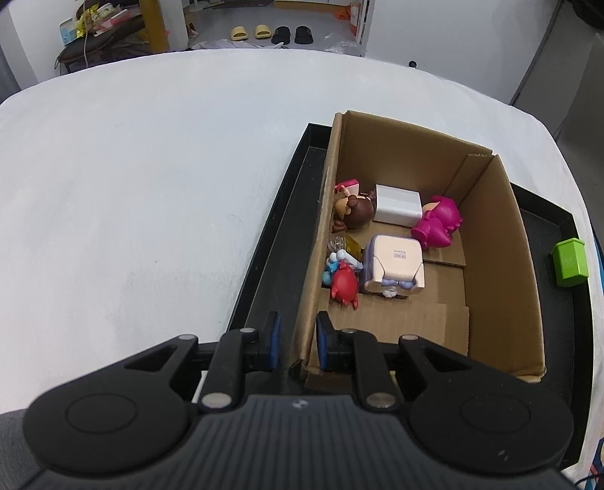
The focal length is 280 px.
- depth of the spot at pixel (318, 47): 1.056 metres
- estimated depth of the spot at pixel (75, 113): 0.368 metres
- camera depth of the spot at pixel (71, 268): 0.231 metres
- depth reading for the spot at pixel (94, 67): 0.471 metres
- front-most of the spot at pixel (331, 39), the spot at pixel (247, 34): the spot at pixel (331, 39)
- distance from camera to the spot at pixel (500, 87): 1.022 metres
